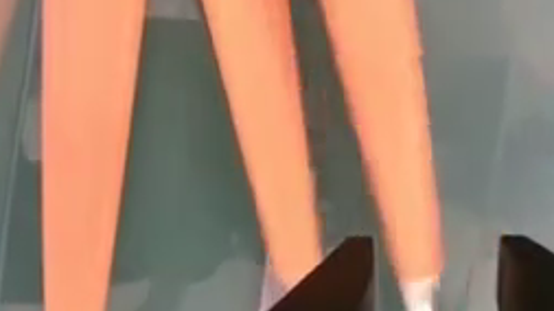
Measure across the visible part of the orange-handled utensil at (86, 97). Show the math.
Physical span ≈ 1.7 cm
Endpoints: (43, 95), (133, 101)
Span in the image = √((133 - 43)² + (101 - 95)²) = 90 px
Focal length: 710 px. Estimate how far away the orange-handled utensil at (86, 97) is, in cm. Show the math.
Depth = focal length · physical span / span in the image = 710 · 1.7 / 90 = 13.4 cm
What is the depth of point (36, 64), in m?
0.146
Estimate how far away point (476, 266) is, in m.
0.183
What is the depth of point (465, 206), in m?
0.180
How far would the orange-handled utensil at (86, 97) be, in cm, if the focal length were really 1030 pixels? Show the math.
Depth = focal length · physical span / span in the image = 1030 · 1.7 / 90 = 19.5 cm
